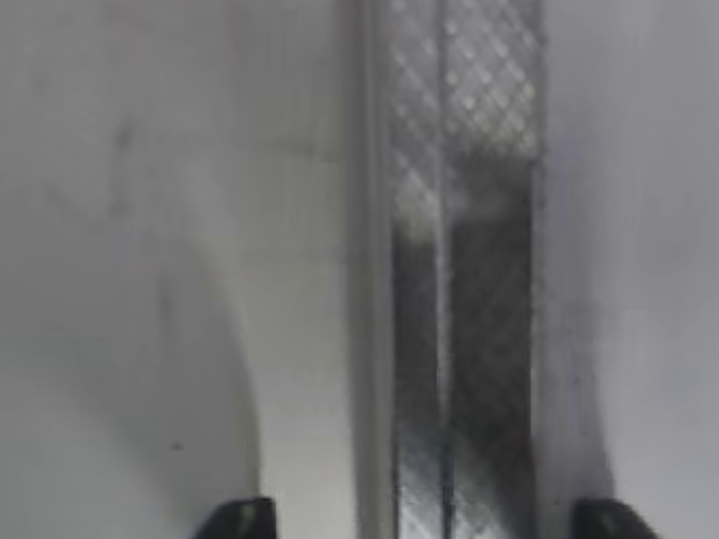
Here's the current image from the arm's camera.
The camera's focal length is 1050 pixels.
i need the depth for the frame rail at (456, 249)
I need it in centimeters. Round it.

About 11 centimeters from the camera.

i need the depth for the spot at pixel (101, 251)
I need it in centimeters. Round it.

About 11 centimeters from the camera.

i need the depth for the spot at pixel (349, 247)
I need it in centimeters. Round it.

About 11 centimeters from the camera.

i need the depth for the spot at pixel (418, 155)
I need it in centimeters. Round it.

About 11 centimeters from the camera.

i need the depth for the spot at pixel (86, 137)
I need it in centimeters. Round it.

About 11 centimeters from the camera.

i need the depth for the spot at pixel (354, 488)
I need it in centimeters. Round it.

About 12 centimeters from the camera.

